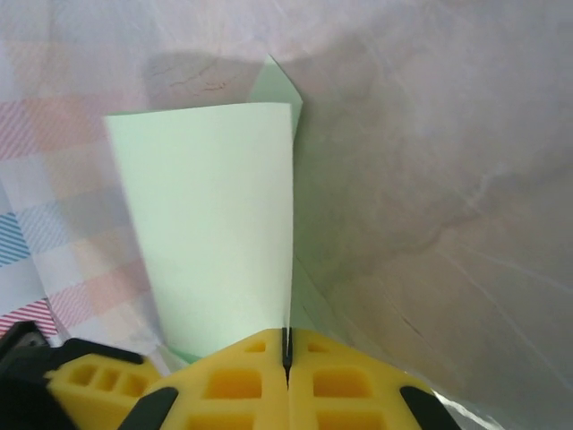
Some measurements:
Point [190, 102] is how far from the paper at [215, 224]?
4.0 cm
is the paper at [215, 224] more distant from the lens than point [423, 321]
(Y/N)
Y
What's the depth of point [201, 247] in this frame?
11.9 cm
